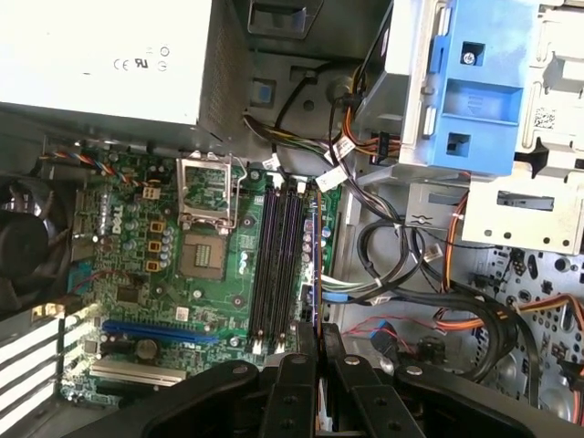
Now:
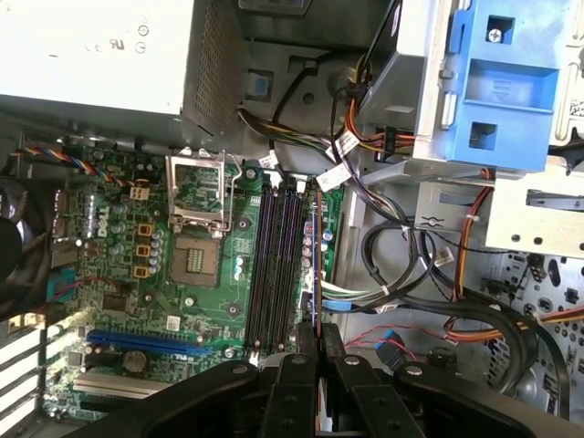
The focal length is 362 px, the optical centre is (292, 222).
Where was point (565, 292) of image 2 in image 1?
[541, 284]
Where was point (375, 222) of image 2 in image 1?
[370, 220]
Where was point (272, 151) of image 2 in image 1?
[274, 154]
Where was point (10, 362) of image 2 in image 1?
[31, 349]
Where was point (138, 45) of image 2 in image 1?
[160, 64]
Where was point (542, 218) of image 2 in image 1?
[511, 215]
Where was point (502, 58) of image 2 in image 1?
[475, 78]
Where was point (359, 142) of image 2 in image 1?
[354, 147]
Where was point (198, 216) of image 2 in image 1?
[206, 214]
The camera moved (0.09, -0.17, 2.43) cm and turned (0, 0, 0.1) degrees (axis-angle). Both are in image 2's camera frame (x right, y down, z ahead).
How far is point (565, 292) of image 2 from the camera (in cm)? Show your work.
Same point in image 1: (541, 284)
Lens distortion: small
Without the rotation = (541, 284) rotated by (0, 0, -0.1) degrees = (541, 284)
Parallax in x = 541 - 565 = -24 px
Pixels from centre = 541 - 292 = 249 px
Depth = (focal length · move right - pixels from centre · move ahead) / parallax = (362 · 0.09 - 249 · 2.43) / (-24) = (32.58 - 605.07) / (-24) = -572.49 / (-24) = 23.9 cm
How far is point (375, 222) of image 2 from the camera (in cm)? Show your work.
Same point in image 1: (370, 220)
Lens distortion: small
Without the rotation = (370, 220) rotated by (0, 0, -0.1) degrees = (370, 220)
Parallax in x = 370 - 375 = -5 px, too small to triangulate
Estimated depth ≈ 32.1 cm
